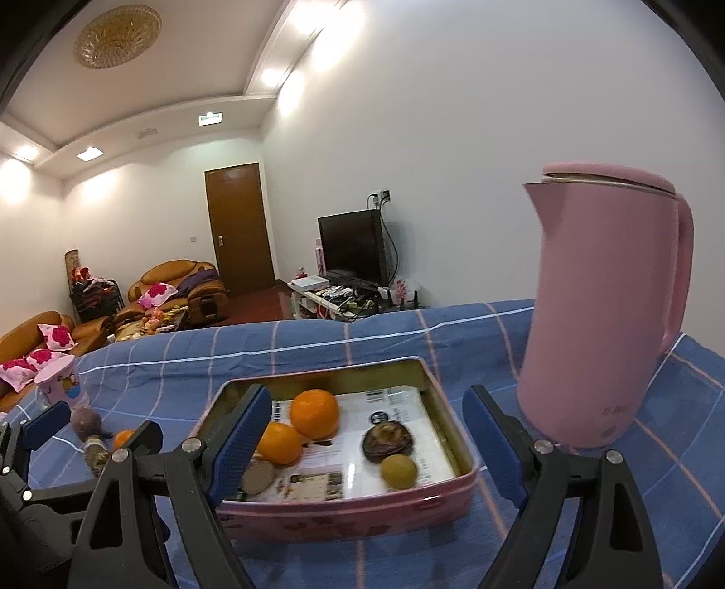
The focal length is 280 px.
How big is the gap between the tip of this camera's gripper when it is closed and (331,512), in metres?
0.076

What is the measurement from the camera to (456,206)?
1.174 m

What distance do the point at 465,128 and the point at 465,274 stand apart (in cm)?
68.7

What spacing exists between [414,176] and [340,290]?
899mm

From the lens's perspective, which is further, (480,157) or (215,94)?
(215,94)

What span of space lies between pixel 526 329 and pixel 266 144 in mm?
4432

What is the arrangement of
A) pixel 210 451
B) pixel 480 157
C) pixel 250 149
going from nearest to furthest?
pixel 210 451 < pixel 480 157 < pixel 250 149

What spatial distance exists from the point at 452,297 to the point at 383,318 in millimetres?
1114

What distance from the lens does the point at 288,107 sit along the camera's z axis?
2.514 metres

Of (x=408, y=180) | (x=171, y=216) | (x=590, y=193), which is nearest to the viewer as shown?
(x=590, y=193)

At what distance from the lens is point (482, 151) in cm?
95.1

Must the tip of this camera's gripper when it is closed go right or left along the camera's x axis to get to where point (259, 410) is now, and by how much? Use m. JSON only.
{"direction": "left", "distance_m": 0.043}

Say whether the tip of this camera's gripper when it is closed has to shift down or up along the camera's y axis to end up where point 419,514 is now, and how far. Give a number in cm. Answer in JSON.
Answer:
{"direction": "down", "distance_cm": 8.3}

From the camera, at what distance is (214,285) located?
2988mm

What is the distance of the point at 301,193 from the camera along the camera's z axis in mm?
2735

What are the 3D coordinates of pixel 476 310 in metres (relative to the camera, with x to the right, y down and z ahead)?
(0.134, -0.002, 0.318)

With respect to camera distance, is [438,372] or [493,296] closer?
[438,372]

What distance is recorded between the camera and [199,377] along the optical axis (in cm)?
30.4

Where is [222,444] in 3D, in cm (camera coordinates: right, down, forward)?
(-4.6, 4.2, 7.3)

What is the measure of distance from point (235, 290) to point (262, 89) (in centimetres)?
300.6

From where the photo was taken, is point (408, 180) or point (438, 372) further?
point (408, 180)

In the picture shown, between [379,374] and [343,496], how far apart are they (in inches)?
5.05

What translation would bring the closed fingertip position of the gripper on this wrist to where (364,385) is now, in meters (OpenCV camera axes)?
(-0.002, 0.037, 0.145)

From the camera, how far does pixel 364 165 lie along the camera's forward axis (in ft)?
5.545

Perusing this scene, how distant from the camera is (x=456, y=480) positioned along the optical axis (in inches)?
4.94

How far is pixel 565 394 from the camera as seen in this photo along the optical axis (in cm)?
16.9

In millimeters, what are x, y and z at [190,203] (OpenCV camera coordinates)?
(-2637, -1635, 3360)
